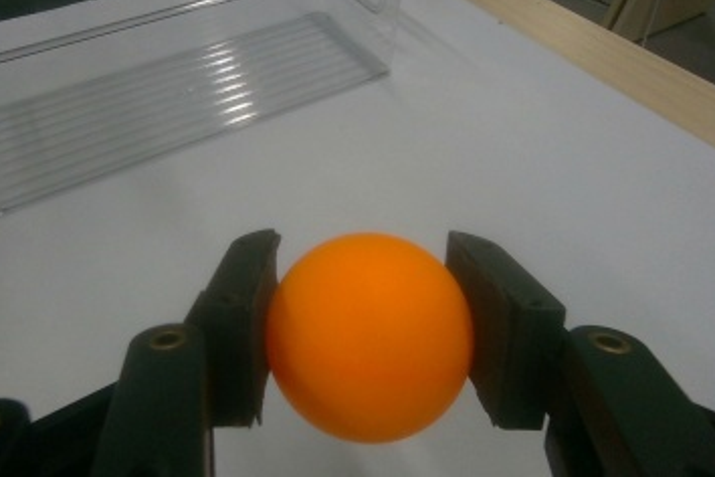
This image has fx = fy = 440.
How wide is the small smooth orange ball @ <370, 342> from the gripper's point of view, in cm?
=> Close to 3.7 cm.
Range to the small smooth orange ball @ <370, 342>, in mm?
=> Approximately 73 mm.
